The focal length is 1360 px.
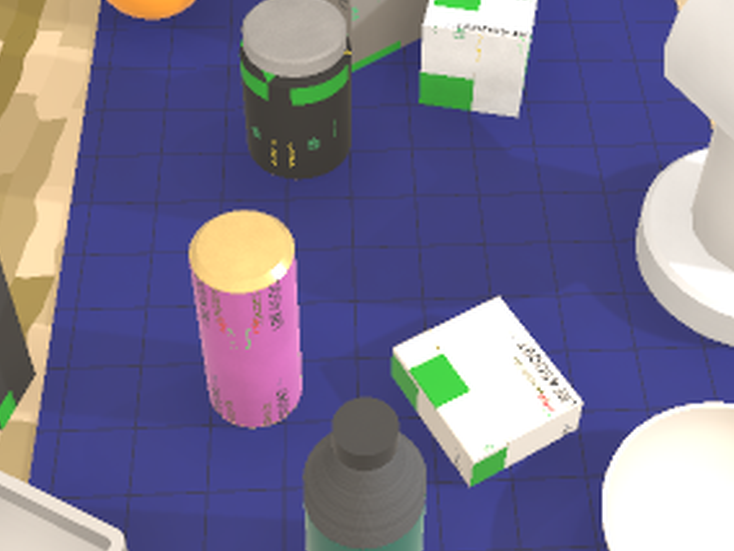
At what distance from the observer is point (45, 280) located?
2.787 feet

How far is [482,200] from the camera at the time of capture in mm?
886

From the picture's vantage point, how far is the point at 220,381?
75.0cm

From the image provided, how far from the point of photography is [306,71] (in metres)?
0.817

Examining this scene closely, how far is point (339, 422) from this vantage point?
0.613m

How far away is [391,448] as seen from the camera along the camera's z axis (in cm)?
60.9

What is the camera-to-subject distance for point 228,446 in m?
0.775

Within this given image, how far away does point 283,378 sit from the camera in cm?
75.2

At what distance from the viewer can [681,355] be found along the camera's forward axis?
812 mm
